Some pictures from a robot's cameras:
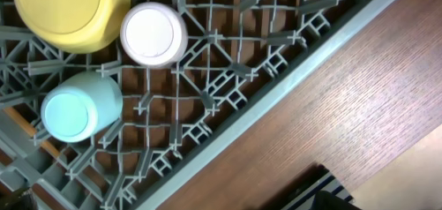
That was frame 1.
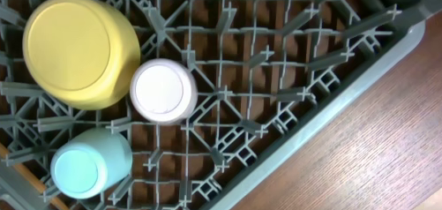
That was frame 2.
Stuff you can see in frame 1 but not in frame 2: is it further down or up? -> Down.
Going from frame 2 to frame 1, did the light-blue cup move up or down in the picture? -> Up.
